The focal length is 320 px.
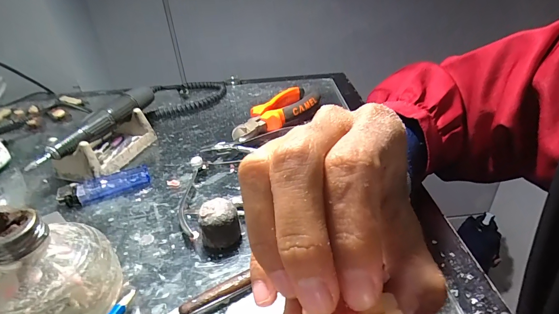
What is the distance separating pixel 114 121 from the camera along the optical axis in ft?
1.177

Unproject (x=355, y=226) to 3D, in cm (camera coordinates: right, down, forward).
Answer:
(2.1, 1.9, 9.0)

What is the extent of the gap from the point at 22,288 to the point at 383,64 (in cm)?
102.4

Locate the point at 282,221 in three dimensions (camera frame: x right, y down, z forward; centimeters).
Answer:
(0.1, 1.8, 9.2)

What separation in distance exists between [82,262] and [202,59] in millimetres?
900

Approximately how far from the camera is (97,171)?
0.324 meters

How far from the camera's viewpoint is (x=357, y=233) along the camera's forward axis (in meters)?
0.089

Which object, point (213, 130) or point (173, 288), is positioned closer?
point (173, 288)

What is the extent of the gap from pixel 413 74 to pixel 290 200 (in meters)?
0.284

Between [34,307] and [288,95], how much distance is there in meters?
0.359

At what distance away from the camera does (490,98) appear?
280 mm

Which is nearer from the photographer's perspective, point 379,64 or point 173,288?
point 173,288

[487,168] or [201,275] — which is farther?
[487,168]

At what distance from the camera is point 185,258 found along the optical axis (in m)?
0.244

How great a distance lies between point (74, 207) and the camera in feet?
0.980

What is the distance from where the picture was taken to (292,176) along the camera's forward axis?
0.093m

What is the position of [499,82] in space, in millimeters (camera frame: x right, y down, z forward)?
(187, -64, 273)

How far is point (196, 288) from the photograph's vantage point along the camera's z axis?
22.2 centimetres

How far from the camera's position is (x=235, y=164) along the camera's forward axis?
337 mm

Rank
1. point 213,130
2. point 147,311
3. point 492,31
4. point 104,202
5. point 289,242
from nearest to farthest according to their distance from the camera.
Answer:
point 289,242 < point 147,311 < point 104,202 < point 213,130 < point 492,31

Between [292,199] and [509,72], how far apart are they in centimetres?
26.8

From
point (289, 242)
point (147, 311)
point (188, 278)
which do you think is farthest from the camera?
point (188, 278)

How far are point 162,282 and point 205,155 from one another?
15.8cm
